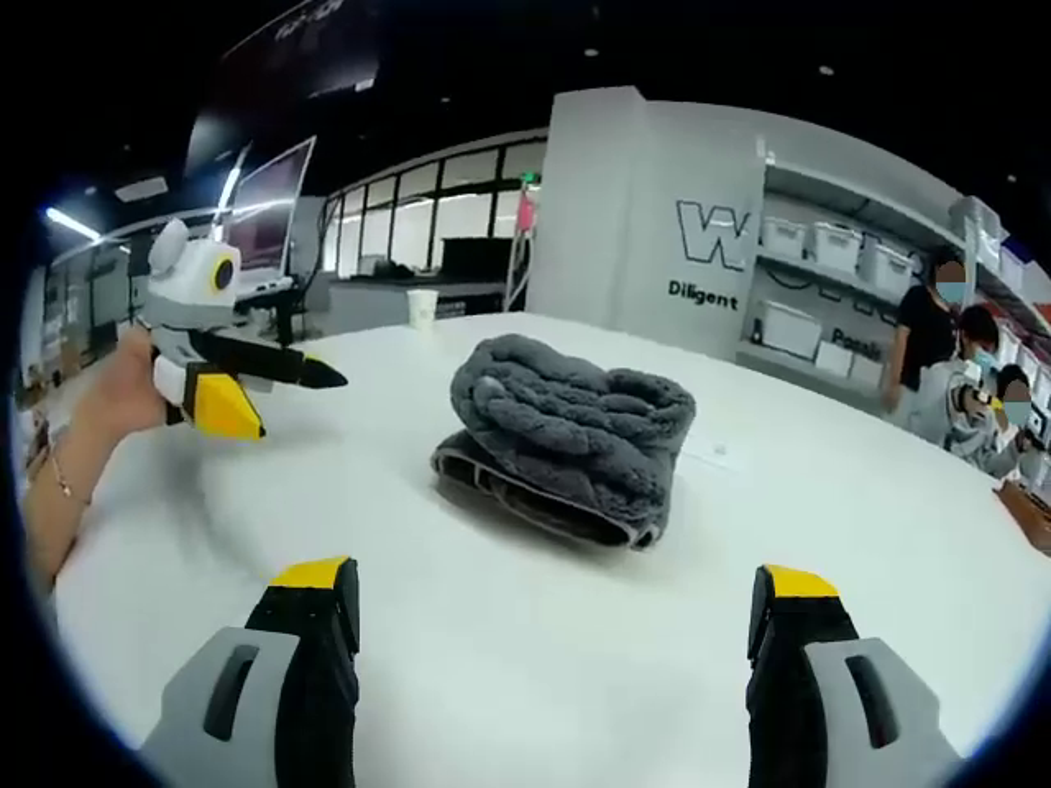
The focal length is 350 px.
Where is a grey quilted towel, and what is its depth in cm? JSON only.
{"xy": [570, 442], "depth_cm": 18.2}
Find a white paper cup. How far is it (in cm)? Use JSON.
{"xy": [421, 299], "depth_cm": 69.9}
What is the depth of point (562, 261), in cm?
262.3
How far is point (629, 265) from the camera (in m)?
2.453
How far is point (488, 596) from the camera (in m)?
0.159
